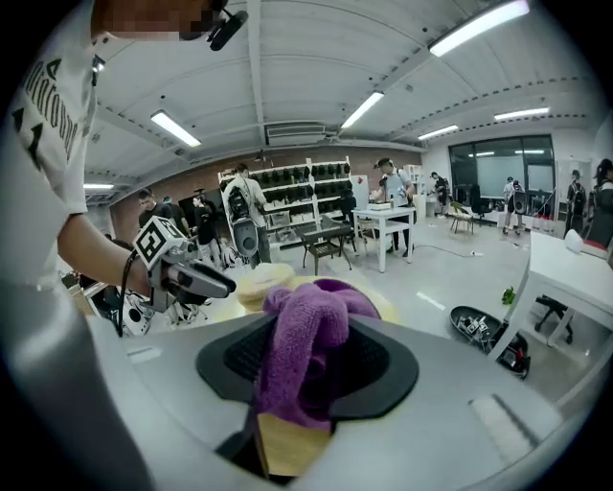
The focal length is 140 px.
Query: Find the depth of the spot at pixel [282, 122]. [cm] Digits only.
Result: 238.7
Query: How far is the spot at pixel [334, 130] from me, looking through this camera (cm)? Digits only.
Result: 323.9
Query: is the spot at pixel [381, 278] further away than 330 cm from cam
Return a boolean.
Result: False
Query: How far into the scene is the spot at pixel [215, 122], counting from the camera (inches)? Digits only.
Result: 78.9
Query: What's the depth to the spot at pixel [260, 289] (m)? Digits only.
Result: 0.435
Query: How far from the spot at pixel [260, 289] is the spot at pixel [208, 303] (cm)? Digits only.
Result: 190.9
